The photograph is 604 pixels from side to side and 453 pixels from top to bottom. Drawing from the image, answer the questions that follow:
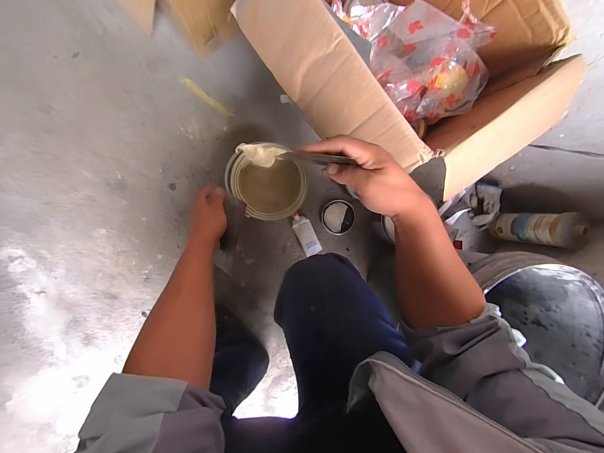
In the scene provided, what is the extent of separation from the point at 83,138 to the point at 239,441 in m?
0.73

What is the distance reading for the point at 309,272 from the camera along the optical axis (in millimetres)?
433

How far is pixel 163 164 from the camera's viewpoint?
2.138ft

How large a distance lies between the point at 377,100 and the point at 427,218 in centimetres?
19.2

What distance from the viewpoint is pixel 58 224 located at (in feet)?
2.01

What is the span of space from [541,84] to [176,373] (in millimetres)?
608

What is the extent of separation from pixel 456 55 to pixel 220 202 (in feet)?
1.60

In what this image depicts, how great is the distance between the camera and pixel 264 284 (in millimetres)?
707

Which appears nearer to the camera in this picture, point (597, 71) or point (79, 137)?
point (597, 71)

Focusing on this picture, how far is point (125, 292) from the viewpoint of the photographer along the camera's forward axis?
25.68 inches

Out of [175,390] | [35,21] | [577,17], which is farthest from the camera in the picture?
[35,21]

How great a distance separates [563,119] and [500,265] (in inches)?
14.22

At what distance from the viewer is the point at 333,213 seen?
0.72 m

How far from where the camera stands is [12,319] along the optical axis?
60.9 centimetres

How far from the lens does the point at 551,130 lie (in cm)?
55.7

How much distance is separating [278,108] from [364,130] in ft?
1.12

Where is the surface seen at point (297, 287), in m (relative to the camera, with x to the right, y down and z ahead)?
(-0.007, 0.102, 0.436)

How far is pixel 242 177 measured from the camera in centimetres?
65.4

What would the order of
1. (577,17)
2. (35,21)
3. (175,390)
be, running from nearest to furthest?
(175,390) < (577,17) < (35,21)

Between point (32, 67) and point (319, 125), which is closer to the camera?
point (319, 125)

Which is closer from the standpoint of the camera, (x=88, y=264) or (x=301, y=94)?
(x=301, y=94)

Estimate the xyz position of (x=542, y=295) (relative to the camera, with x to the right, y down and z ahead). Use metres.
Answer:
(0.488, 0.140, 0.529)

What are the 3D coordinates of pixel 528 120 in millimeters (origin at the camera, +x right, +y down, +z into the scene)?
(358, -168, 412)
